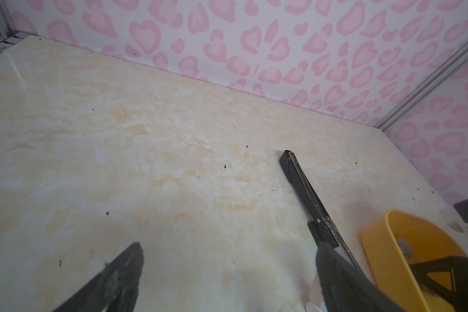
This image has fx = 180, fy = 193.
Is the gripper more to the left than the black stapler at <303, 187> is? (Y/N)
Y
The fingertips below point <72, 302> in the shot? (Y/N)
N.
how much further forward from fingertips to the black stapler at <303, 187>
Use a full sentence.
Along where the gripper points, the separation between its tips and the black stapler at <303, 187> is 21.1 cm.
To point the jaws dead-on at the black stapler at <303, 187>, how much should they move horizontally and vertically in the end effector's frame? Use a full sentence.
It's 14.6 cm right and 12.4 cm down in the gripper's frame.
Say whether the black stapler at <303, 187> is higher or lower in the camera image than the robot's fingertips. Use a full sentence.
The black stapler at <303, 187> is higher in the camera image.
